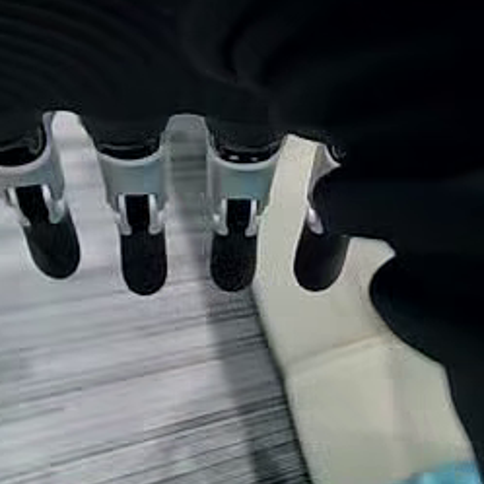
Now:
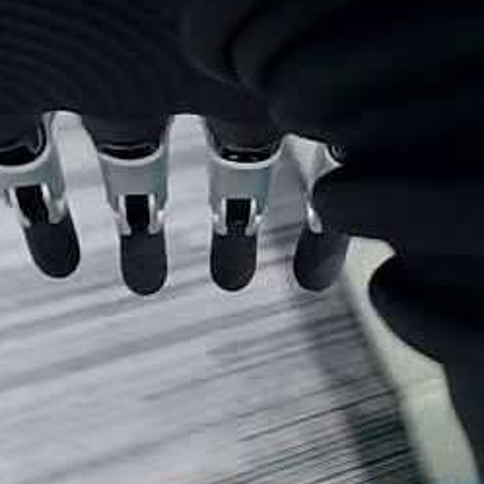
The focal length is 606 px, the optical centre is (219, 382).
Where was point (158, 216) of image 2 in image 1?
on the gripper
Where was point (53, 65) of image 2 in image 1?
on the gripper
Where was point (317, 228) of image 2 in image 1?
on the gripper
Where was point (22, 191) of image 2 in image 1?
on the gripper
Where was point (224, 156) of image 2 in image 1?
on the gripper
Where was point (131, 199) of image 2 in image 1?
on the gripper
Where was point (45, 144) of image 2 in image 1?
on the gripper
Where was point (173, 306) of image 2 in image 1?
hidden
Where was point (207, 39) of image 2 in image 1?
on the gripper
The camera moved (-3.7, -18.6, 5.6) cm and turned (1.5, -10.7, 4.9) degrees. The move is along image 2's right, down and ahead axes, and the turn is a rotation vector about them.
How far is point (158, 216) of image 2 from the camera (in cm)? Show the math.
In image 1: it moves with the camera, so can't triangulate
Depth ~ 18.5 cm
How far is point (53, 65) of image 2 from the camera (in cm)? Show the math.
In image 1: it moves with the camera, so can't triangulate
Depth ~ 9.3 cm
